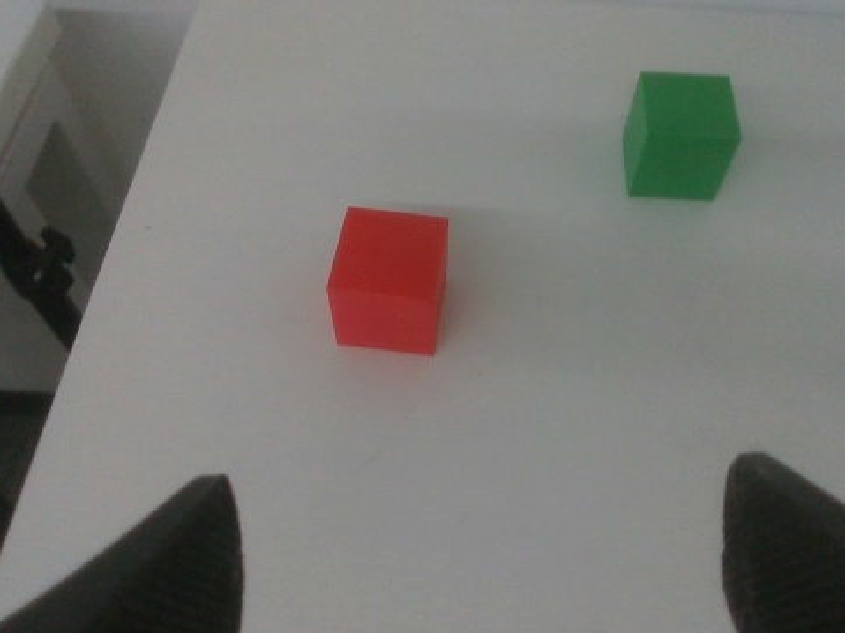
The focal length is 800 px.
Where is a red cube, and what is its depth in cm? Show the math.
Pixel: (388, 281)
Edge pixels: (378, 347), (395, 213)
Span in the image = sqrt((395 - 378)**2 + (347 - 213)**2) = 135 px
Actual span ~ 6.8 cm
Depth = focal length * actual span / span in the image = 800 * 6.8 / 135 = 40.3 cm
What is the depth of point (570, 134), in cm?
50.2
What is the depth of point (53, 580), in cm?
34.1
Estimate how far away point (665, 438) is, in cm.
38.7
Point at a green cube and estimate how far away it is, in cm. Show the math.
Pixel: (681, 134)
Edge pixels: (679, 200), (684, 73)
Span in the image = sqrt((684 - 679)**2 + (200 - 73)**2) = 127 px
Actual span ~ 7.1 cm
Depth = focal length * actual span / span in the image = 800 * 7.1 / 127 = 44.7 cm
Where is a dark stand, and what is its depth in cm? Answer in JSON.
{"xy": [6, 238], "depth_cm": 47.7}
